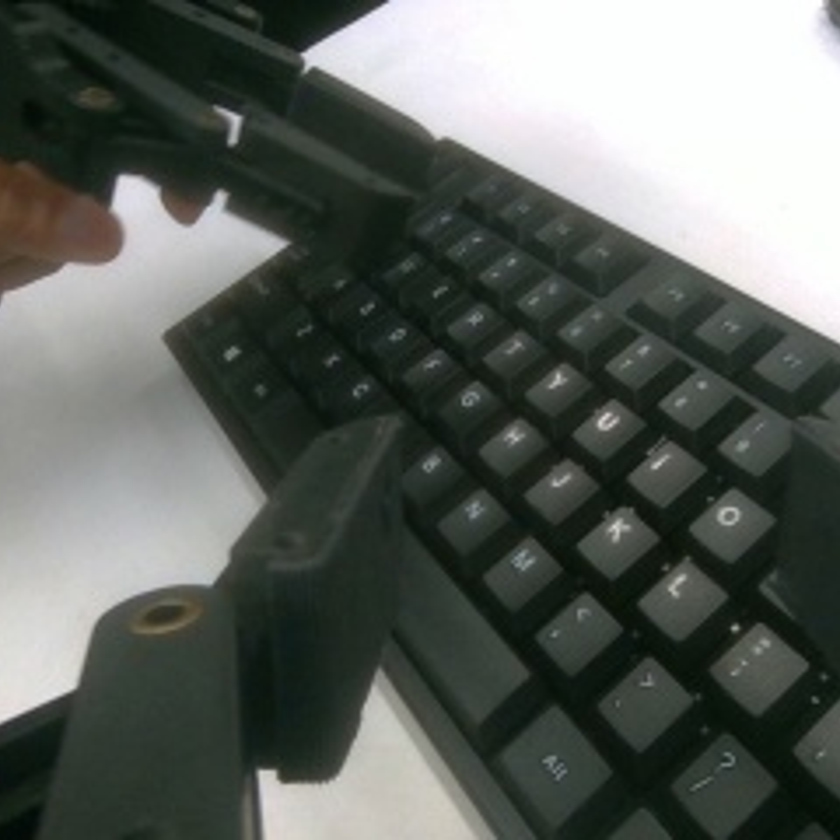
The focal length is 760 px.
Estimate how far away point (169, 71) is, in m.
0.202
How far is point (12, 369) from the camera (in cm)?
29.5
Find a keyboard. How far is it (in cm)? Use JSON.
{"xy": [635, 708], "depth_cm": 13.8}
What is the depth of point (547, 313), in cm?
20.8
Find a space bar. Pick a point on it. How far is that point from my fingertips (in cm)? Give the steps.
Where the fingertips would meet: pixel (583, 479), depth ≈ 11.2 cm
Space bar: pixel (481, 680), depth ≈ 15.1 cm
Ahead = object depth - fingertip depth = 15.1 - 11.2 = 3.9 cm
Right of the fingertips ≈ -1.7 cm
Down from the fingertips ≈ 4.3 cm
Total distance = sqrt(ahead^2 + right^2 + down^2) = sqrt(3.9^2 + (-1.7)^2 + 4.3^2) = 6.0 cm
